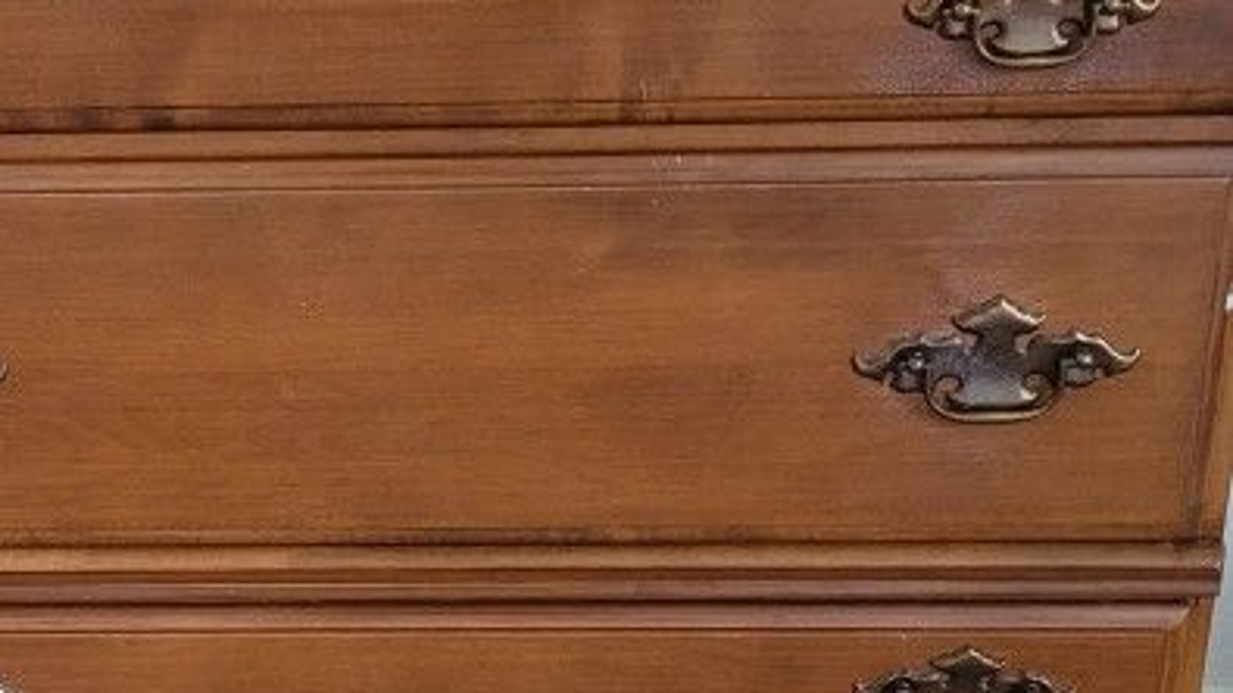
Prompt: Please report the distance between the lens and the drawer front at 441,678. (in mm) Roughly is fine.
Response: about 1228 mm

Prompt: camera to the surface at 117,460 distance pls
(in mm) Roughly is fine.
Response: about 1185 mm

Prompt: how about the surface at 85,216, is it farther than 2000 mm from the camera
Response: no

